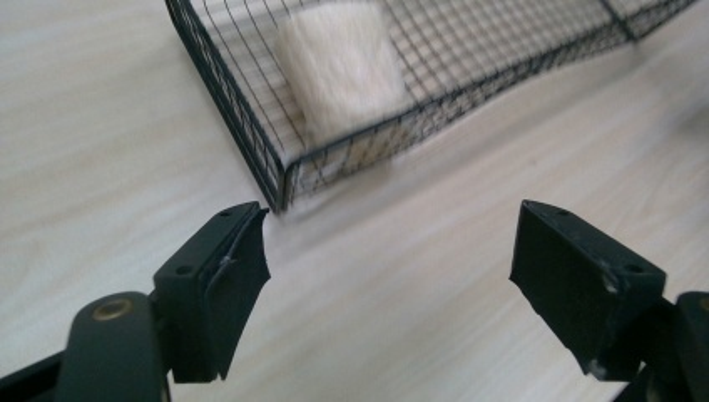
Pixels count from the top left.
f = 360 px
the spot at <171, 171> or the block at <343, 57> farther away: spot at <171, 171>
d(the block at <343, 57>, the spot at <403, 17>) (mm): 134
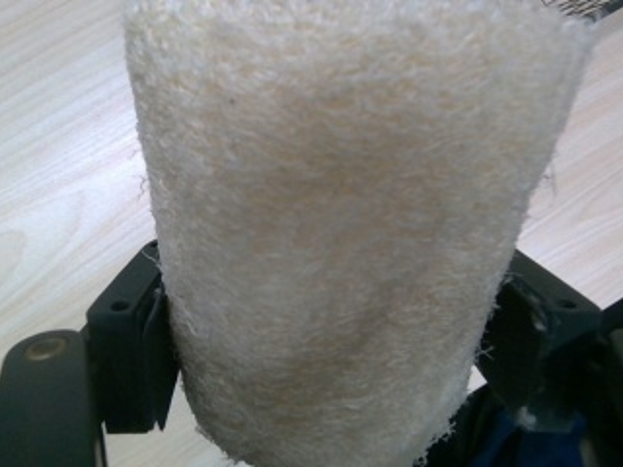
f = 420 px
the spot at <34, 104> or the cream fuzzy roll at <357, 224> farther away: spot at <34, 104>
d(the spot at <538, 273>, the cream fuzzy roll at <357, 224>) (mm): 49
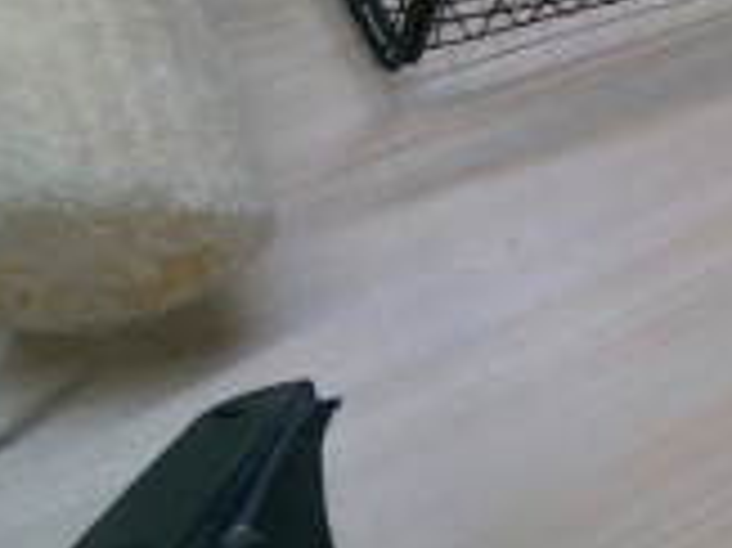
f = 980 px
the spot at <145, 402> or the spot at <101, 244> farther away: spot at <145, 402>
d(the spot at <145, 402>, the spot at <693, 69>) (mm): 156
